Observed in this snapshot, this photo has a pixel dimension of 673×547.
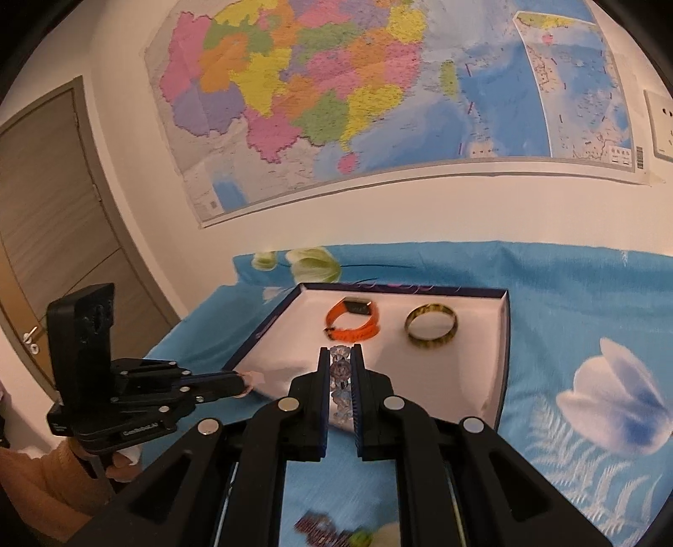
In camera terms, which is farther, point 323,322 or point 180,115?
point 180,115

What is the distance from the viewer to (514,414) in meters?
0.159

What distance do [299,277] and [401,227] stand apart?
230 mm

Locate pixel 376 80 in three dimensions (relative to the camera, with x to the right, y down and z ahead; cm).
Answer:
(4.7, -26.2, 23.9)

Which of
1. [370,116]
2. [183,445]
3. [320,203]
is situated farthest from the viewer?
[320,203]

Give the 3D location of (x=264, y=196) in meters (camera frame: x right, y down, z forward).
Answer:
(-0.141, -0.183, 0.461)

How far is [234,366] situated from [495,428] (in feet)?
0.958

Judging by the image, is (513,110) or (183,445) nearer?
(183,445)

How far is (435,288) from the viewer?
0.939 ft

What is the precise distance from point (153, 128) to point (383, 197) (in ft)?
2.368

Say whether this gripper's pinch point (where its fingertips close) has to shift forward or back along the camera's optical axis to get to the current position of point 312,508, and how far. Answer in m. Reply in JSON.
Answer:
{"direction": "forward", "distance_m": 0.024}

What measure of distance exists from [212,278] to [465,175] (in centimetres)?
80.4

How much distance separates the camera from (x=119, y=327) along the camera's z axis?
0.953m

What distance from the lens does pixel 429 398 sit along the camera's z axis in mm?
207

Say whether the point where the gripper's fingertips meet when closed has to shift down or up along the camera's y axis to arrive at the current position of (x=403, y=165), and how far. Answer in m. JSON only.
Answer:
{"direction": "up", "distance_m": 0.200}

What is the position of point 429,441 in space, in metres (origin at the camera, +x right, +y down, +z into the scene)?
(0.025, 0.042, 0.060)

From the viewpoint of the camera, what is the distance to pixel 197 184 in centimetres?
54.6

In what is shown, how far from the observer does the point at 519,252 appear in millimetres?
268

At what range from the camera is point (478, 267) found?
0.997 ft

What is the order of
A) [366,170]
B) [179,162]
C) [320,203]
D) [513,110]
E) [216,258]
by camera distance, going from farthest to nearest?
[216,258] > [179,162] > [320,203] > [366,170] > [513,110]

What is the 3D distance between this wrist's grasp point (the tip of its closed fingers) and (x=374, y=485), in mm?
122

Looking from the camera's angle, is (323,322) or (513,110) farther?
(323,322)

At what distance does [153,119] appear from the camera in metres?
0.480

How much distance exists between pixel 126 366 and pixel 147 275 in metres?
1.237

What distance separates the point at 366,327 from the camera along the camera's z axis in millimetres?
291

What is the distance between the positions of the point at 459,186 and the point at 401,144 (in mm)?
91

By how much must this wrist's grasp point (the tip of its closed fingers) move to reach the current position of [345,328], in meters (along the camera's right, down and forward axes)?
(0.009, 0.010, 0.193)
